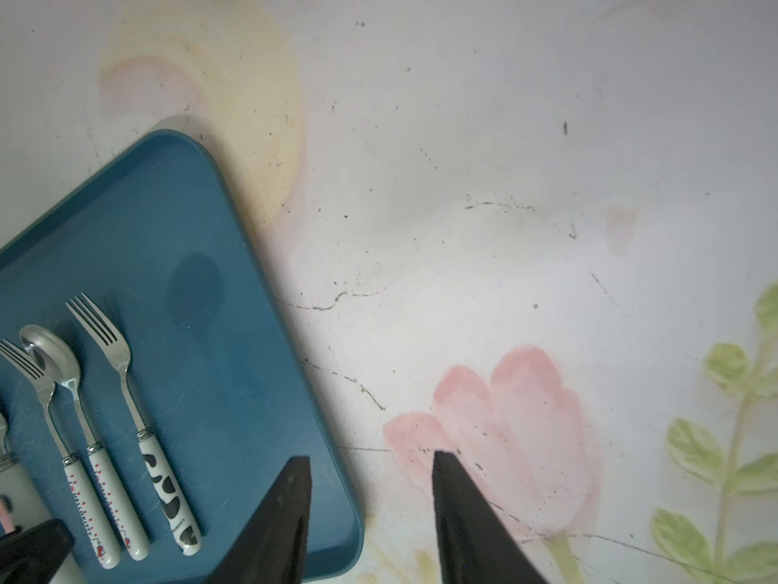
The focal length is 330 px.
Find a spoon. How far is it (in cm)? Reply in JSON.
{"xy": [43, 345], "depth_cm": 23.0}
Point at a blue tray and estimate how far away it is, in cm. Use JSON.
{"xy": [143, 242], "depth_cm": 21.6}
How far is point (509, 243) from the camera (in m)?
0.160
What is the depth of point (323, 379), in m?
0.198
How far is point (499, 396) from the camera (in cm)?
17.1
